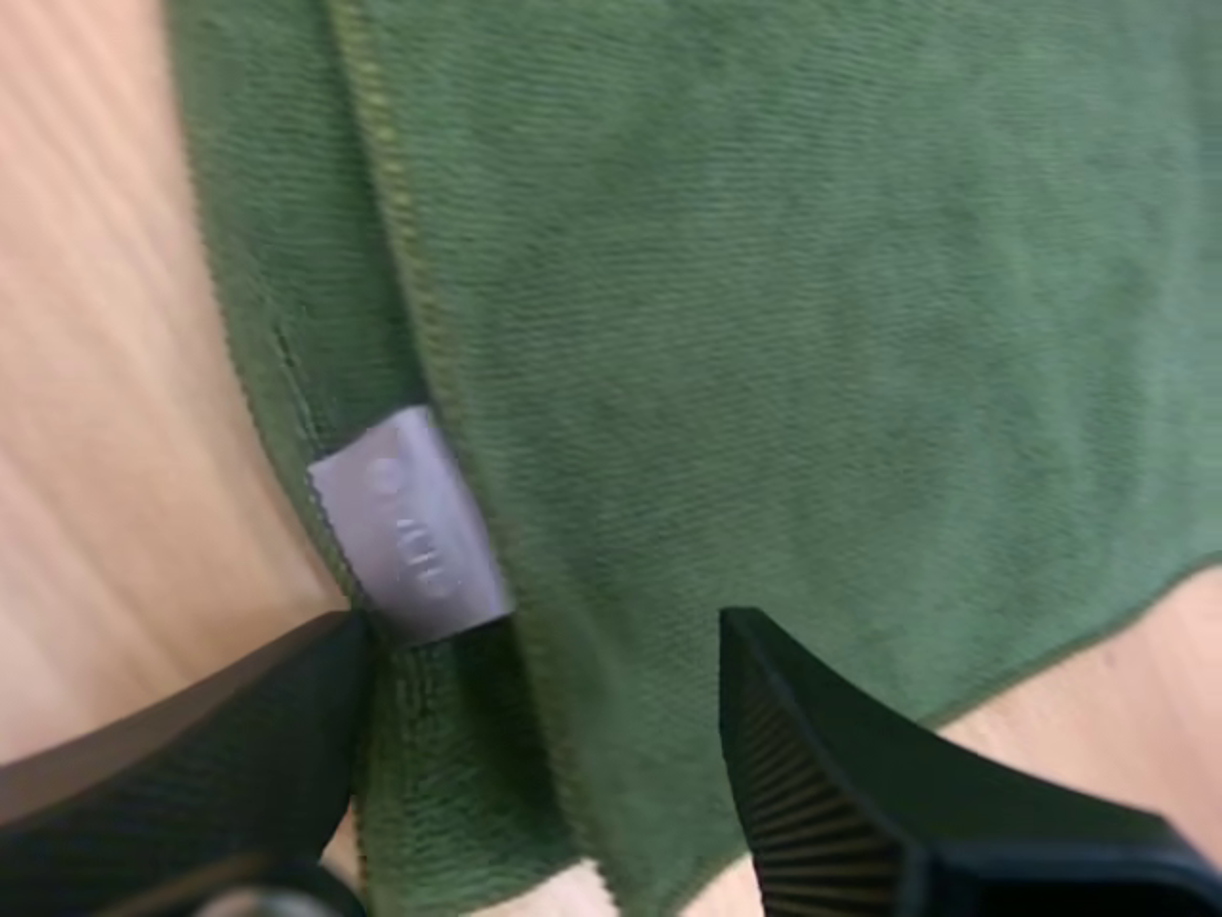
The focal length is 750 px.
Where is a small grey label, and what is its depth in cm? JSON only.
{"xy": [413, 526], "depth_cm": 12.2}
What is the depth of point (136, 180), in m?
0.119
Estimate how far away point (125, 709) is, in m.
0.110
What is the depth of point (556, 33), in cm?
15.0
